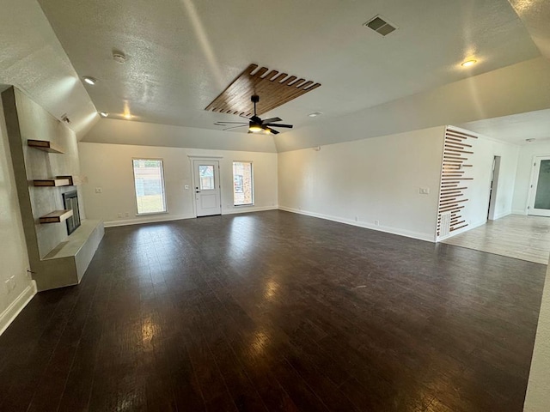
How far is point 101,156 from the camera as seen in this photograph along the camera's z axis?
20.6ft

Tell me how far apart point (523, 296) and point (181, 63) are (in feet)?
17.1

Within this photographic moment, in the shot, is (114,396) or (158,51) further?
(158,51)

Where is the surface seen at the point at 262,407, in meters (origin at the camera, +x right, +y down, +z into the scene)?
(-0.08, 1.29, 1.45)

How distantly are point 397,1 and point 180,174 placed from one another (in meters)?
6.96

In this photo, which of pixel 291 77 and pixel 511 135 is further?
pixel 511 135

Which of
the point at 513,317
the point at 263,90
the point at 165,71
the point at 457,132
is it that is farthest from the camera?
the point at 457,132

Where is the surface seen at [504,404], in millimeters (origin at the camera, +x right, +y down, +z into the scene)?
(1483, 1283, 1461)

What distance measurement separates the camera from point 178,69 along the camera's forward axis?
3.17 metres

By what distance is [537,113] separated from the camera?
3.70 m

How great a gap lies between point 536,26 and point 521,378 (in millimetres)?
2476

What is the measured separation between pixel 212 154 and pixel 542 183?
11.0 meters

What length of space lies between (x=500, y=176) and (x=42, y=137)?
11.0 m

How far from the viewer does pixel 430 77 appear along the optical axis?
3.41 meters

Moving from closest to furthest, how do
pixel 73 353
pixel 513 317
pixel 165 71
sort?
pixel 73 353 < pixel 513 317 < pixel 165 71

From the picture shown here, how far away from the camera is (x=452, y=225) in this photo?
533cm

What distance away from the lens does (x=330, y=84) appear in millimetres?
3693

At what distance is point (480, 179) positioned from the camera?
611 cm

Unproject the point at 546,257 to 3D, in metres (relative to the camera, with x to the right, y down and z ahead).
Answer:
(4.67, 0.89, 3.90)

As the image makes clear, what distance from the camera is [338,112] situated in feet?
17.4

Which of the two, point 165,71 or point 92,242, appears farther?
point 92,242

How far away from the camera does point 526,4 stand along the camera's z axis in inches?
49.1

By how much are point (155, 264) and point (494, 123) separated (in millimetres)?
6815
